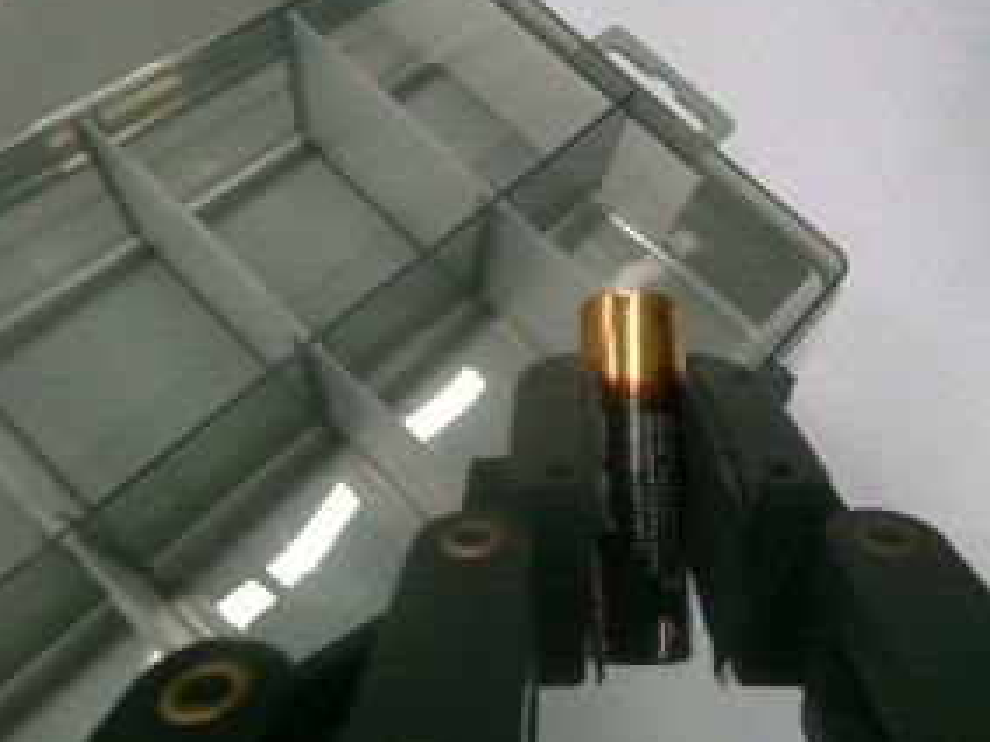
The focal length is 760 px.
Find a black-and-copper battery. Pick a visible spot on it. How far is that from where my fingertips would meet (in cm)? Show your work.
Where the fingertips would meet: at (624, 421), depth ~ 11.4 cm
Black-and-copper battery: at (627, 327), depth ~ 9.9 cm
Forward = object depth - fingertip depth = 9.9 - 11.4 = -1.5 cm
Right of the fingertips ~ -0.1 cm
Down from the fingertips ~ -1.3 cm
Distance = sqrt(forward**2 + right**2 + down**2) = sqrt((-1.5)**2 + (-0.1)**2 + (-1.3)**2) = 2.0 cm
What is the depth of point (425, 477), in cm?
14.2
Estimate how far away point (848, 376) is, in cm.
20.9
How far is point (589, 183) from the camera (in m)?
0.199
